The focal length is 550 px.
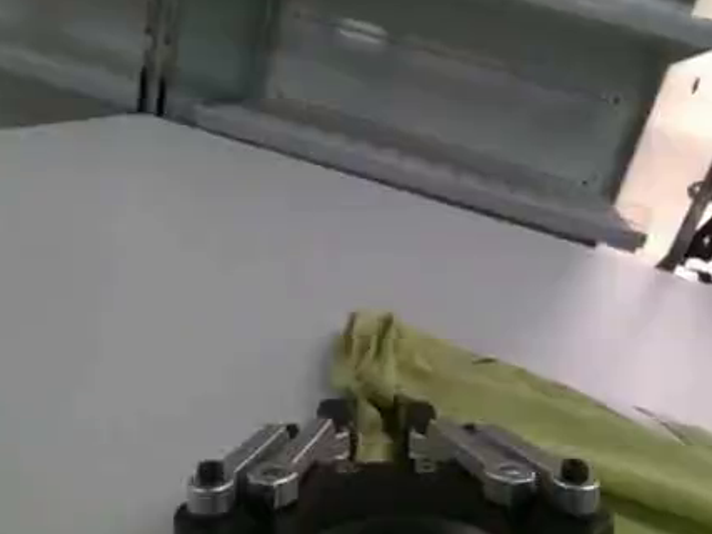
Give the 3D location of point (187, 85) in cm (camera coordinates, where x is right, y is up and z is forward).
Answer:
(-33.6, 36.0, 109.3)

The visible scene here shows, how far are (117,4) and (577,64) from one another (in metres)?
1.014

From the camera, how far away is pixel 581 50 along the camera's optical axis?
1.257 meters

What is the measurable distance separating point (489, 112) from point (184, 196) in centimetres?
111.4

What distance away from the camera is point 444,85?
1.332m

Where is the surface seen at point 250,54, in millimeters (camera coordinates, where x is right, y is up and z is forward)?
(-255, 514, 1333)

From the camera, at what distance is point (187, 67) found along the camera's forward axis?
1079 mm

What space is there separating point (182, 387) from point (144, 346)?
0.027 metres

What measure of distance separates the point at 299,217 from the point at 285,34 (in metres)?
1.118

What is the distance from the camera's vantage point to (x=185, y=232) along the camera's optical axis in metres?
0.309

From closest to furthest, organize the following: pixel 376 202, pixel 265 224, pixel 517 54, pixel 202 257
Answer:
pixel 202 257, pixel 265 224, pixel 376 202, pixel 517 54

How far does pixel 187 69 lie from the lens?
1079 millimetres

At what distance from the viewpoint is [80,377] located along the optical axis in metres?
0.187

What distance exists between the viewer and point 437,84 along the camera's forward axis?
133.3 centimetres

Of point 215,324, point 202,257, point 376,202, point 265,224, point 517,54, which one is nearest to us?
point 215,324

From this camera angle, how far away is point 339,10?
4.306 ft

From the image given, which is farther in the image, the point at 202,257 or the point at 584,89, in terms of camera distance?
the point at 584,89

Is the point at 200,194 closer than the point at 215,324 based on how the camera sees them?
No

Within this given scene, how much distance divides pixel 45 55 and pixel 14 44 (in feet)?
0.250

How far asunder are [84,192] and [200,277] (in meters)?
0.115

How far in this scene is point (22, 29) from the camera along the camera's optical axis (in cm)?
117.9

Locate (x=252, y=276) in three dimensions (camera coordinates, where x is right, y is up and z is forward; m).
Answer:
(-0.054, -0.005, 0.284)

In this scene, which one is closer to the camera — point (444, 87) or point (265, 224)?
point (265, 224)
